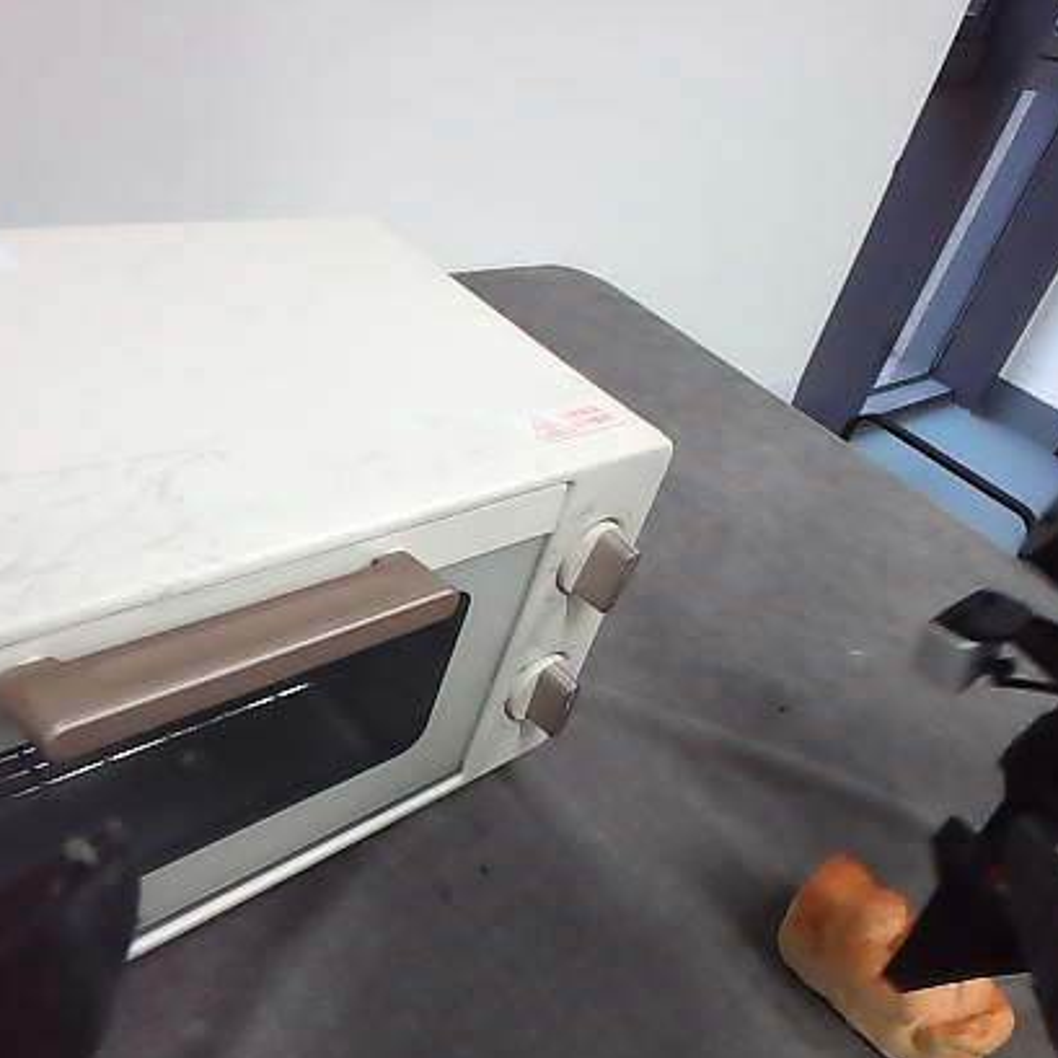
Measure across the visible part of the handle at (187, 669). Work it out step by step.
Actual size ~ 13.2 cm
Edge pixels: (2, 726), (450, 590)
Size in the image = sqrt((450 - 2)**2 + (726 - 590)**2) = 468 px
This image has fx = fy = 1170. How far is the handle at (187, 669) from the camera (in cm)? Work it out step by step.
Distance = focal length * actual size / size in the image = 1170 * 13.2 / 468 = 33.0 cm
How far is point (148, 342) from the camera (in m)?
0.406
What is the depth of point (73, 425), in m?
0.355
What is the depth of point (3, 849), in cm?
34.4
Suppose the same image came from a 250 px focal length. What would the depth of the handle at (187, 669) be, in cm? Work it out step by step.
Distance = focal length * actual size / size in the image = 250 * 13.2 / 468 = 7.1 cm
